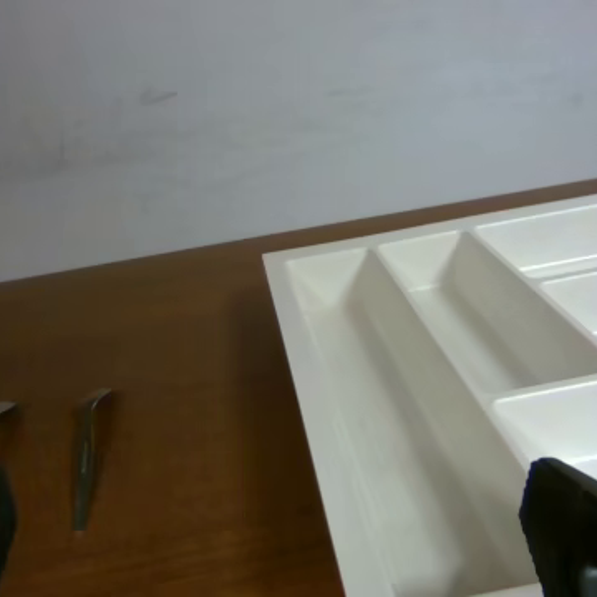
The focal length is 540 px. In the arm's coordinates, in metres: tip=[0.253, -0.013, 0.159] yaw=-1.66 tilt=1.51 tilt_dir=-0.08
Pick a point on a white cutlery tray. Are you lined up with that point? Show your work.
White cutlery tray: pixel (559, 330)
Spot straight below the gripper: below the image
Offset right in the image ≈ 0.161 m
Offset up in the image ≈ 0.211 m
Image right, in the arm's axes = (cos(yaw), sin(yaw)) = (cos(-1.66), sin(-1.66)) = (-0.089, -0.996)
Image up, in the arm's axes = (-sin(yaw), cos(yaw)) = (0.996, -0.089)
Move = offset right · image right + offset up · image up = 0.161 · (-0.089, -0.996) + 0.211 · (0.996, -0.089) = (0.196, -0.179) m
Goal = tip + move = (0.253, -0.013) + (0.196, -0.179) = (0.449, -0.192) m
Distance to move = √(0.196² + (-0.179)²) = 0.265 m
Lined up (within 0.02 m)? 0.265 ≥ 0.02, so no
